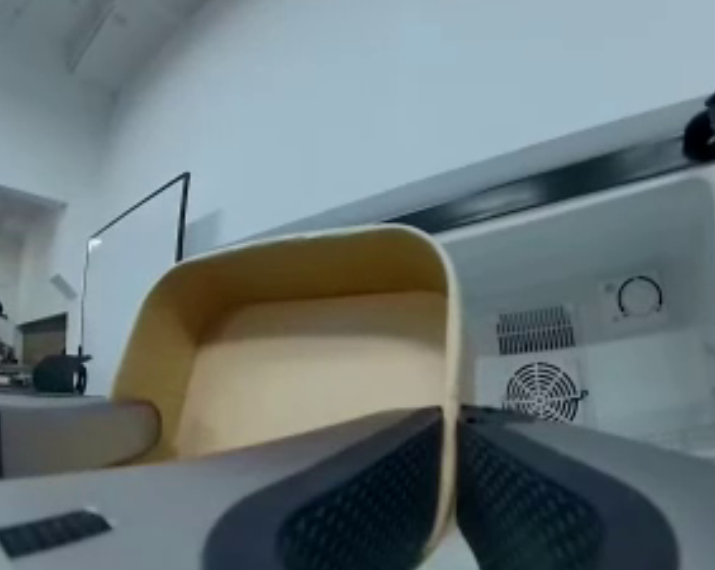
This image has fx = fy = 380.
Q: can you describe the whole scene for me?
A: two dark textured gripper fingertips hold the edge of a yellowish-tan bin with rounded corners. to the right is a white recessed interior with a round grille and a slotted vent. behind everything there's a big pale wall, with a thin black-framed panel on the left.
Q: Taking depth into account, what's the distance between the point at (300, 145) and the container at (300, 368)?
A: approx 41.8 in
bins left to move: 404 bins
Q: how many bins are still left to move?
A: there are 404 bins left to move.
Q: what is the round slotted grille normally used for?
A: letting air flow through
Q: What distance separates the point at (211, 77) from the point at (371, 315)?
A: Looks like 74.7 in.
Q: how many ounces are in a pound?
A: 16 ounces
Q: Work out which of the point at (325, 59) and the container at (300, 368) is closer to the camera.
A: The container at (300, 368) is closer to the camera.
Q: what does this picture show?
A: a gripper is pinching the rim of an open yellowish-tan bin, with the inside of a white box-like unit with vents behind it.
